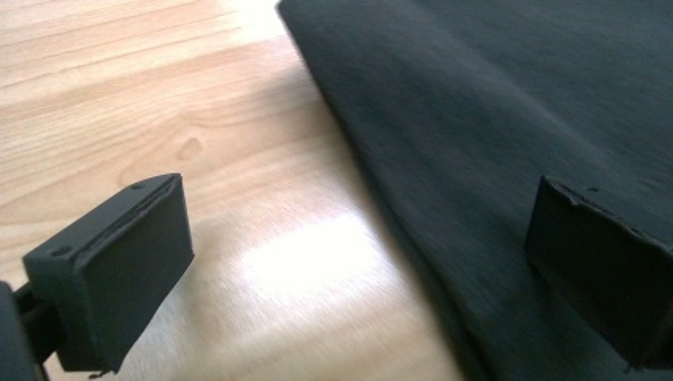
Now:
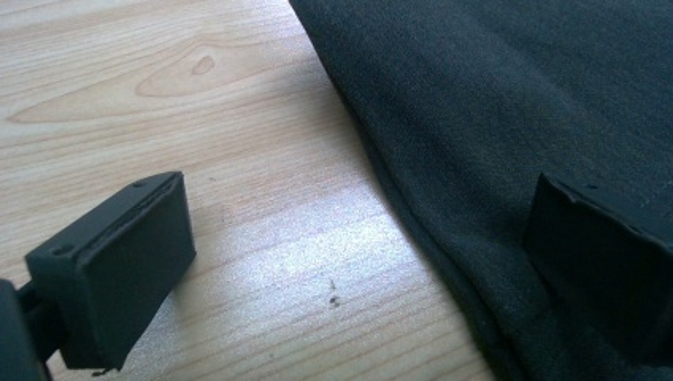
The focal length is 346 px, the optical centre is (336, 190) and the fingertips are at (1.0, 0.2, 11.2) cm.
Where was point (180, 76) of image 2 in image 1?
[165, 163]
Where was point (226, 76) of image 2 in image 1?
[214, 161]
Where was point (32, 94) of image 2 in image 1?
[4, 190]
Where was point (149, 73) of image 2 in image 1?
[132, 160]
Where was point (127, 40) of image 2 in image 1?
[107, 122]
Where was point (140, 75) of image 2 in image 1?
[122, 163]
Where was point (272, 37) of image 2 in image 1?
[260, 113]
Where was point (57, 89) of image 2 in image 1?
[32, 183]
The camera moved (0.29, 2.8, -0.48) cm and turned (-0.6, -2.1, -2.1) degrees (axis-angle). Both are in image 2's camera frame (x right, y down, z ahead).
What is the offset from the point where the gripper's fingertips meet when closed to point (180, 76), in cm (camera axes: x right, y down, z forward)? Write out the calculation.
In image 1: (165, 163)
Lens distortion: small
Without the rotation = (165, 163) rotated by (0.6, 2.1, 2.1) degrees = (181, 154)
Shift in y = 154 - 76 = 78 px
Pixels from centre = 154 - 190 = -36 px
Depth = (focal length · move down - pixels from centre · move ahead) / shift = (346 · 2.8 - (-36) · (-0.48)) / 78 = (968.8 - 17.28) / 78 = 951.52 / 78 = 12.2 cm
Right of the camera = (x - centre x) · depth / focal length = (180 - 336) · 12.2 / 346 = -5.5 cm
Down from the camera = (y - centre y) · depth / focal length = (76 - 190) · 12.2 / 346 = -4.0 cm
Offset = (right, down, depth) - fingertips = (-5.5, -4.0, 12.2) - (1.0, 0.2, 11.2) = (-6.5, -4.2, 1.0) cm
Between the fingers? no
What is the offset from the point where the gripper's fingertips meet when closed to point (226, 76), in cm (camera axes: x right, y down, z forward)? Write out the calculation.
In image 1: (214, 161)
Lens distortion: small
Without the rotation = (214, 161) rotated by (0.6, 2.1, 2.1) degrees = (229, 154)
Shift in y = 154 - 76 = 78 px
Pixels from centre = 154 - 190 = -36 px
Depth = (focal length · move down - pixels from centre · move ahead) / shift = (346 · 2.8 - (-36) · (-0.48)) / 78 = (968.8 - 17.28) / 78 = 951.52 / 78 = 12.2 cm
Right of the camera = (x - centre x) · depth / focal length = (226 - 336) · 12.2 / 346 = -3.9 cm
Down from the camera = (y - centre y) · depth / focal length = (76 - 190) · 12.2 / 346 = -4.0 cm
Offset = (right, down, depth) - fingertips = (-3.9, -4.0, 12.2) - (1.0, 0.2, 11.2) = (-4.9, -4.2, 1.0) cm
Between the fingers? no
